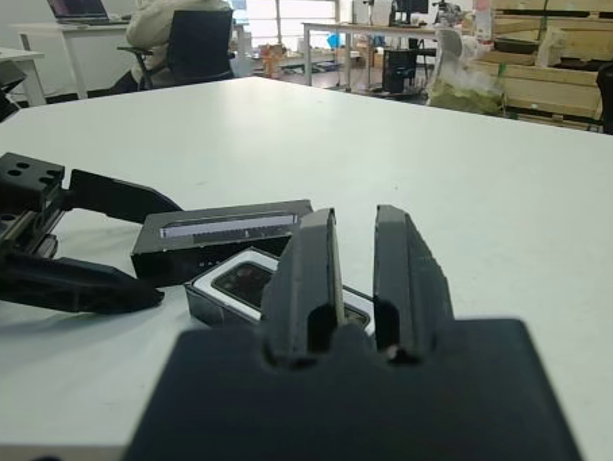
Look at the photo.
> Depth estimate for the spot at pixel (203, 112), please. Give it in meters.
From the lens, the spot at pixel (203, 112) is about 0.701 m away.
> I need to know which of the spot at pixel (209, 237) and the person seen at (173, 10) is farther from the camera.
Of the spot at pixel (209, 237) and the person seen at (173, 10), the camera is farther from the person seen at (173, 10).
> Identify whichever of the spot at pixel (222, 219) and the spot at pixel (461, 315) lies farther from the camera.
Of the spot at pixel (222, 219) and the spot at pixel (461, 315), the one with the larger depth is the spot at pixel (222, 219).
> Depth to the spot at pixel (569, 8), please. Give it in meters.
The spot at pixel (569, 8) appears at a camera distance of 2.546 m.
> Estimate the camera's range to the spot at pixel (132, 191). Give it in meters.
From the lens, the spot at pixel (132, 191) is about 0.297 m away.
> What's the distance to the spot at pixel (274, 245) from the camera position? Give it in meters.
The depth at the spot at pixel (274, 245) is 0.261 m.
